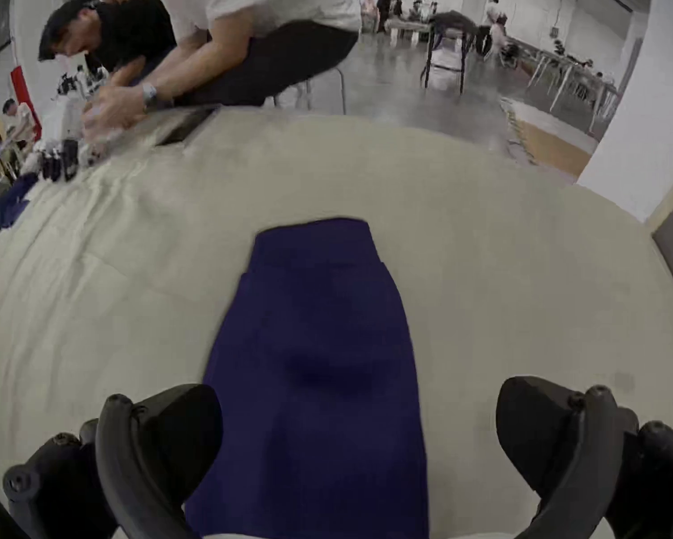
From the camera's point of view, is the point at <537, 114> or the point at <249, 171> farther away?

The point at <537, 114> is the more distant one.

Can you tell if the point at <210, 120> is closer to the camera than the point at <138, 322>?

No.

How far from the camera would you say the point at <479, 264> is? (Unit: m)

The camera is 0.182 m from the point at <479, 264>.

Depth estimate for the point at <300, 292>, please. (Unit: m)

The camera is 0.168 m from the point at <300, 292>.

The point at <479, 264> to the point at <138, 322>, how far? (Unit: m)

Roughly 0.268 m.

